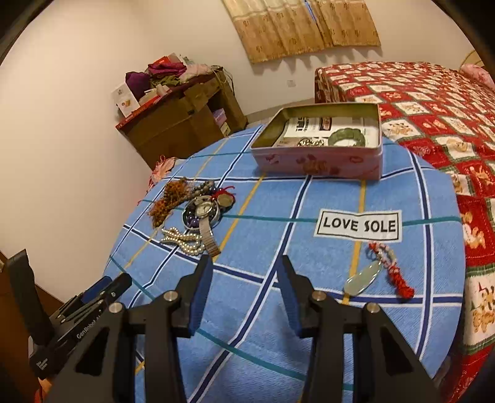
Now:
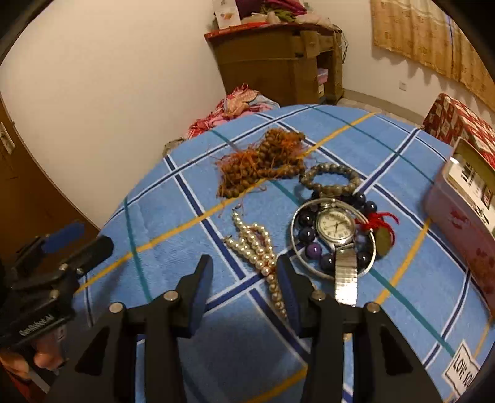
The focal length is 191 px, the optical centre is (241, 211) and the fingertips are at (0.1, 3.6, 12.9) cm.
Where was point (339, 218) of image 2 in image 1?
[205, 204]
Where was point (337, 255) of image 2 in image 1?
[200, 220]
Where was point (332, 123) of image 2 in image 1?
[202, 160]
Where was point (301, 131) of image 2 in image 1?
[184, 176]
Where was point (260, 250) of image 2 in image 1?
[174, 235]
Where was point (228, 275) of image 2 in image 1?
[165, 253]
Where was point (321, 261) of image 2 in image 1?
[197, 225]
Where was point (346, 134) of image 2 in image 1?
[211, 161]
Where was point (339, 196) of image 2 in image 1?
[200, 194]
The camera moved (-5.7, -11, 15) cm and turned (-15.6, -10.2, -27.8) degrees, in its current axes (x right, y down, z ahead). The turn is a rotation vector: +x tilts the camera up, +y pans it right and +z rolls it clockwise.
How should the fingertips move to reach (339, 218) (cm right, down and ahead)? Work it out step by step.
Same point in image 1: (205, 204)
Lens distortion: too large to triangulate
Depth by eye ≈ 14.4 cm
Right of the camera ≈ 8.2 cm
Down from the camera ≈ 0.5 cm
Offset = (right, down, depth) − fingertips = (8.2, 0.5, 14.4) − (0.1, 3.6, 12.9) = (8.1, -3.1, 1.5) cm
Would the fingertips close on that exact spot? no
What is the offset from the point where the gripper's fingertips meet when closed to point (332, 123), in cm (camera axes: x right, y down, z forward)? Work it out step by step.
Same point in image 1: (202, 160)
Lens distortion: too large to triangulate
Depth by eye ≈ 22.7 cm
Right of the camera ≈ 12.9 cm
Down from the camera ≈ -12.5 cm
Offset = (right, down, depth) − fingertips = (12.9, -12.5, 22.7) − (0.1, 3.6, 12.9) = (12.8, -16.1, 9.8) cm
Would the fingertips close on that exact spot? no
